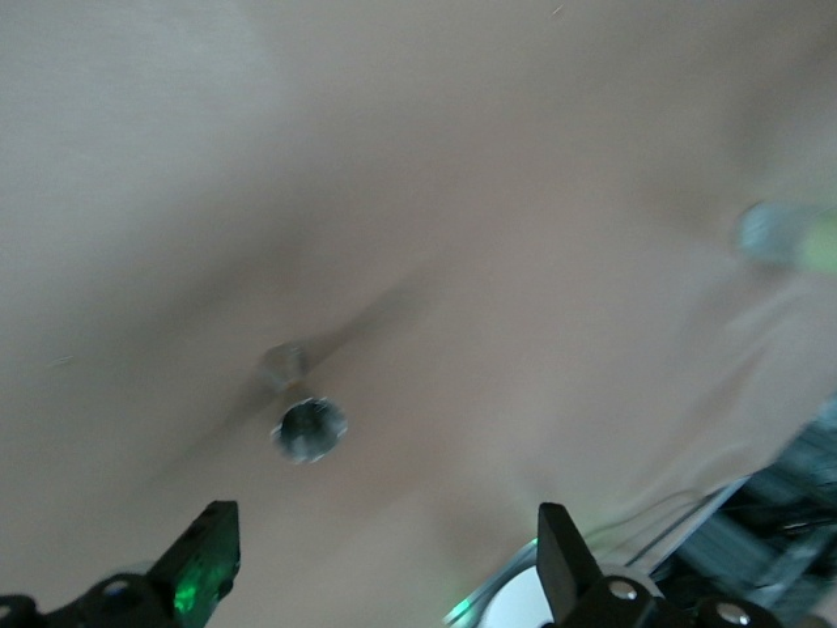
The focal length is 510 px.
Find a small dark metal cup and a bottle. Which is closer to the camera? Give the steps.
Small dark metal cup: pixel (310, 429), depth ≈ 36.0 cm
Bottle: pixel (785, 236), depth ≈ 60.7 cm
Compare the depths: 36.0 < 60.7
Closer to the camera: small dark metal cup
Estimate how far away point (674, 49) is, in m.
0.518
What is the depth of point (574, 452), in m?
0.649
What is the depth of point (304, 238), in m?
0.422
